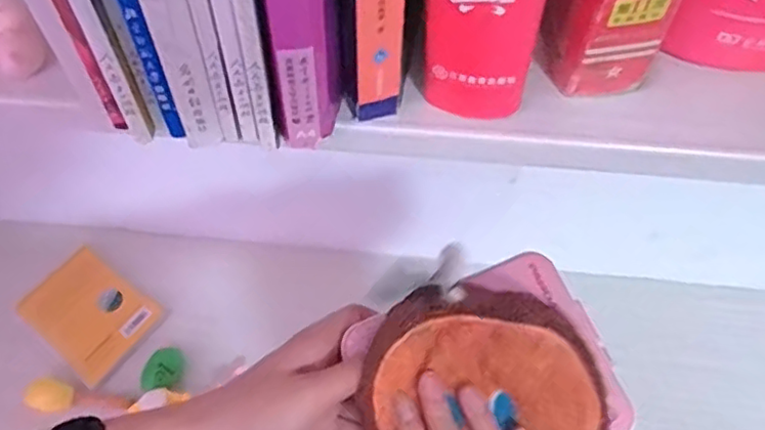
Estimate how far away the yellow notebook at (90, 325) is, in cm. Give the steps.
Edge pixels: (50, 273), (128, 353)
Physical span ≈ 13.1 cm
Apparent span = √((128 − 50)² + (353 − 273)²) = 112 px
Focal length ≈ 640 px
Distance = focal length × physical span / apparent span = 640 × 13.1 / 112 = 74.9 cm
